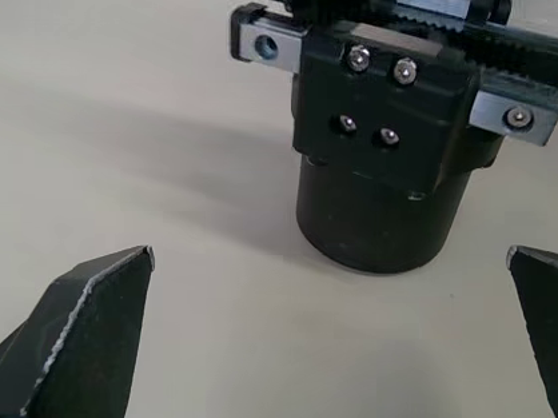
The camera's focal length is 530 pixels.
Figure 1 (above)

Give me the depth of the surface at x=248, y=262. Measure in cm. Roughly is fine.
15 cm
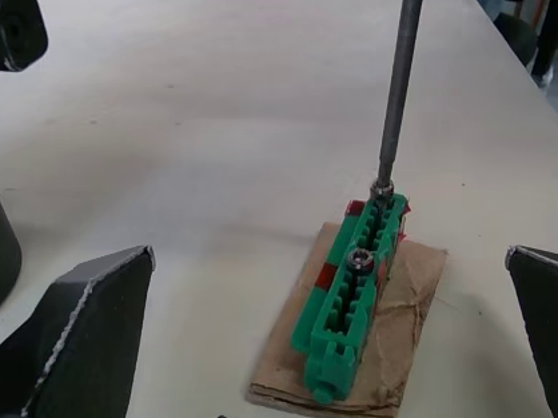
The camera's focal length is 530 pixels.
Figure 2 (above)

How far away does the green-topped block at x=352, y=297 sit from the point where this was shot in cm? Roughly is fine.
9 cm
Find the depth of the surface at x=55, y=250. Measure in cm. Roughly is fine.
12 cm
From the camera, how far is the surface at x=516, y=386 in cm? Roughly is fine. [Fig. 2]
9 cm
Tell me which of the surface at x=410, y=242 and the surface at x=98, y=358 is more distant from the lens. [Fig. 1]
the surface at x=410, y=242
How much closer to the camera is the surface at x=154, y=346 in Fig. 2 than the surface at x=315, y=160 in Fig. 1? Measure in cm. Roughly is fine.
3 cm
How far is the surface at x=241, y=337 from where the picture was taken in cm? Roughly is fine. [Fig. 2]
10 cm
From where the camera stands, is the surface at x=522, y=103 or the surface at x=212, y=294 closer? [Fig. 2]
the surface at x=212, y=294
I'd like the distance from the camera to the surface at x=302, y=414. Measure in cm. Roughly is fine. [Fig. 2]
9 cm
